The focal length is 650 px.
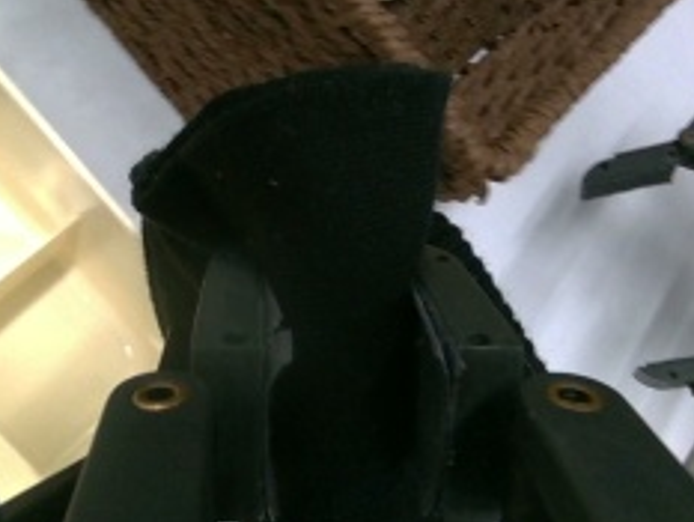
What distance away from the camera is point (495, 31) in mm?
351

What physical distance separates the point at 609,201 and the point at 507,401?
0.327 m

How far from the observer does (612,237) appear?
36.9cm

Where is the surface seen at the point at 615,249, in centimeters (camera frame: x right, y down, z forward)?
(14.3, -0.7, 36.9)

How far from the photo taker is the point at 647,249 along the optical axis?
1.252 ft

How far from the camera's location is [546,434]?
67mm

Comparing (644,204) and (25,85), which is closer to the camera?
(25,85)

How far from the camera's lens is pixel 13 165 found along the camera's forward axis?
0.194 meters

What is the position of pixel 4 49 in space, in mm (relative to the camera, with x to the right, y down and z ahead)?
(-127, -78, 223)

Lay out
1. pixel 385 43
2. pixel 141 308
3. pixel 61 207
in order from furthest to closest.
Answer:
pixel 141 308 → pixel 61 207 → pixel 385 43

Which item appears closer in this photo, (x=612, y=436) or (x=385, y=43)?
(x=612, y=436)

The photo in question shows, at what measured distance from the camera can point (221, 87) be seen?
0.741 feet

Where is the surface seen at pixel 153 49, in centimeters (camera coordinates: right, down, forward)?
(-7.3, -8.0, 23.5)

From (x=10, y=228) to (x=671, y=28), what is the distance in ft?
1.353

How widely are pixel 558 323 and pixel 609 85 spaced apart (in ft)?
0.493

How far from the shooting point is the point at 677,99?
423mm

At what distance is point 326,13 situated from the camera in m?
0.167

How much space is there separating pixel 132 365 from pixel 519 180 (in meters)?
0.217

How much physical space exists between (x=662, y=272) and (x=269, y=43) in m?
0.284

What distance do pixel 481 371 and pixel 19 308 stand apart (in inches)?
7.33

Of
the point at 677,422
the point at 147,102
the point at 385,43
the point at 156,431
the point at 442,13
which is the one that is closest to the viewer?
the point at 156,431

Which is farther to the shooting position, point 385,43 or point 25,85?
point 25,85

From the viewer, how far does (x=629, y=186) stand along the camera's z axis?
1.004ft
